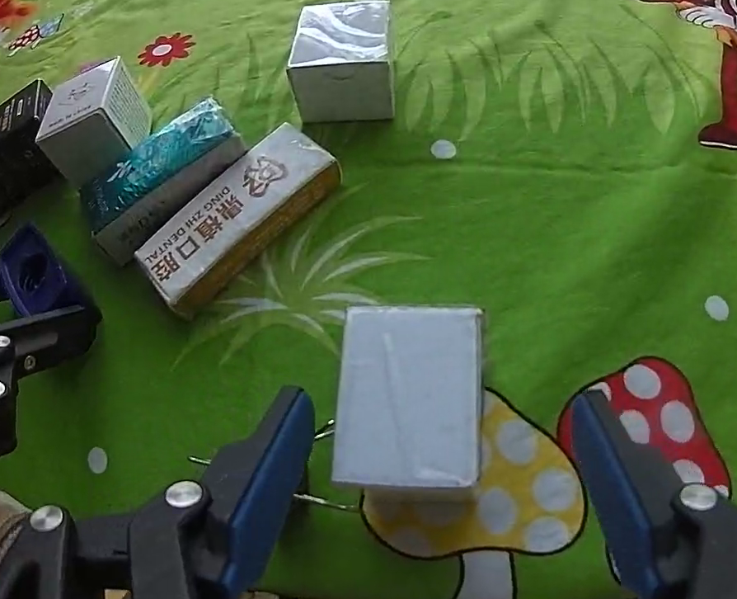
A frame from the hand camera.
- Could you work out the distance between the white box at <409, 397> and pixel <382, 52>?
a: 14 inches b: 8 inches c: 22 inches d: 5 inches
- d: 5 inches
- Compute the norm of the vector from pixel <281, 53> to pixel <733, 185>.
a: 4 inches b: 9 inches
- b: 9 inches
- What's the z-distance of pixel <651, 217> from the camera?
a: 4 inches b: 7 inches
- b: 7 inches
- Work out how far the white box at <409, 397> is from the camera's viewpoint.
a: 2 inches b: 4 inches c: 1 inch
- b: 4 inches
